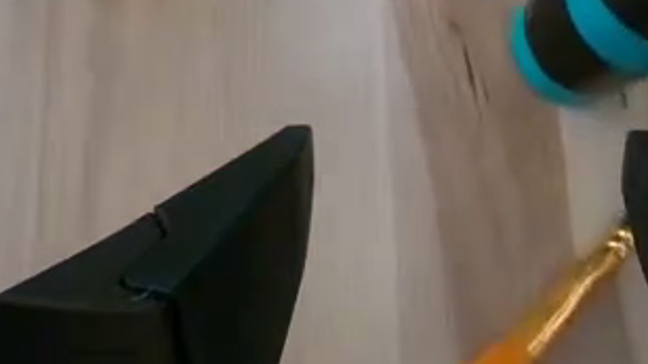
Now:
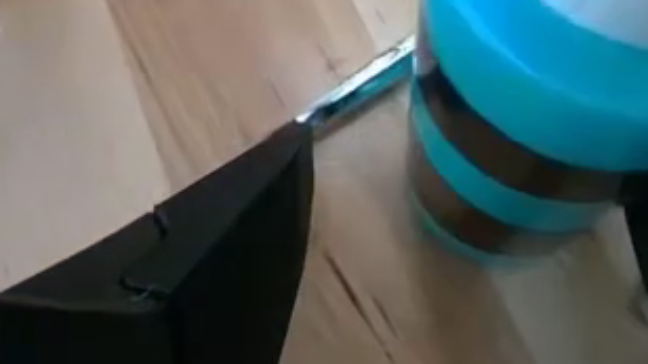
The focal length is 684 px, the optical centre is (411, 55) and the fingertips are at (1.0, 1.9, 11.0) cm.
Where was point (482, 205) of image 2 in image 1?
[590, 38]
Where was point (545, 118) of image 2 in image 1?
out of view
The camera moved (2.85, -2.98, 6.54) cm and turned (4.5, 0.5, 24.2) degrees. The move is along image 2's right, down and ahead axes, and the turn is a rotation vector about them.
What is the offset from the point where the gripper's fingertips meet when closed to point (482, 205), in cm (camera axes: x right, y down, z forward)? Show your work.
Same point in image 1: (590, 38)
Lens distortion: small
With the camera's turn undone = (590, 38) rotated by (-4.5, -0.5, -24.2) degrees = (572, 20)
Shift in y = 20 - 205 = -185 px
Pixels from centre = 20 - 55 = -35 px
Depth = (focal length * move down - pixels from centre * move ahead) / shift = (684 * (-2.98) - (-35) * 6.54) / (-185) = (-2038.32 - (-228.9)) / (-185) = -1809.42 / (-185) = 9.8 cm
Right of the camera = (x - centre x) * depth / focal length = (482 - 411) * 9.8 / 684 = 1.0 cm
Down from the camera = (y - centre y) * depth / focal length = (205 - 55) * 9.8 / 684 = 2.1 cm
Offset = (right, down, depth) - fingertips = (1.0, 2.1, 9.8) - (1.0, 1.9, 11.0) = (0.0, 0.2, -1.2) cm
Between the fingers? yes
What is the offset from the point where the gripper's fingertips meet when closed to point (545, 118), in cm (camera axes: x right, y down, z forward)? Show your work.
Same point in image 1: out of view, so can't triangulate
Depth ~ 6.4 cm
Right of the camera = (x - centre x) * depth / focal length = (545 - 411) * 6.4 / 684 = 1.3 cm
Down from the camera = (y - centre y) * depth / focal length = (118 - 55) * 6.4 / 684 = 0.6 cm
Offset = (right, down, depth) - fingertips = (1.3, 0.6, 6.4) - (1.0, 1.9, 11.0) = (0.3, -1.3, -4.6) cm
Between the fingers? no
